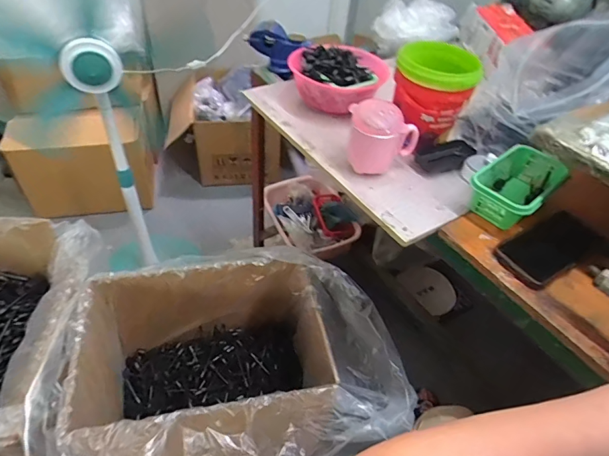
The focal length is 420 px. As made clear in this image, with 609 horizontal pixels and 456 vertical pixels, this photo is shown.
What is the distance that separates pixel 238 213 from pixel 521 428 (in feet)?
4.562

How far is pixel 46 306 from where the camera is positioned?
0.806 metres

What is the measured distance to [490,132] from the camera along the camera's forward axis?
76.1 cm

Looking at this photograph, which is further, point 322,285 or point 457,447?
point 322,285

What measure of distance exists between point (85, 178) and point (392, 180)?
45.69 inches

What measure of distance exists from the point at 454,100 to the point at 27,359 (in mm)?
849

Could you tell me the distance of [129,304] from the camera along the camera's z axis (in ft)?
2.880

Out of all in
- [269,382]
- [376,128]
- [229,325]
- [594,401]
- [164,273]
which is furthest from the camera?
[229,325]

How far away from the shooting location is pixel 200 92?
5.805 feet

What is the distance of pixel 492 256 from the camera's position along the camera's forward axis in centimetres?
57.6

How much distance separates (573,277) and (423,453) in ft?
1.330

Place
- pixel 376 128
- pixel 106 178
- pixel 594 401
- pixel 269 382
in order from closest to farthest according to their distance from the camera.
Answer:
1. pixel 594 401
2. pixel 376 128
3. pixel 269 382
4. pixel 106 178

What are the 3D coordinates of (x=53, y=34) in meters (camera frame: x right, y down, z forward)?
(-0.871, -0.673, 1.445)

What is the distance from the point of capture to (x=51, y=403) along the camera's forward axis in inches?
26.71

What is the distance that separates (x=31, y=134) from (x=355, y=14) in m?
1.495

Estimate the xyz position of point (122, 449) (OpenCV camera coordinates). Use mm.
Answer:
(-255, 312, 584)

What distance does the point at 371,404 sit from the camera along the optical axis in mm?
719

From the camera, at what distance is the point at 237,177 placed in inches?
70.80

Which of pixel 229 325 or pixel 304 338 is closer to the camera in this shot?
pixel 304 338

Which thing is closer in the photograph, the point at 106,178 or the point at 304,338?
the point at 304,338

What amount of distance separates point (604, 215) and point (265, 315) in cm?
73.4

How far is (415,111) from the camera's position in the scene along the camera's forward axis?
0.695 m

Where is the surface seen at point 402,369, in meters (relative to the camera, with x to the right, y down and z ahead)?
(0.167, 0.242, 0.712)
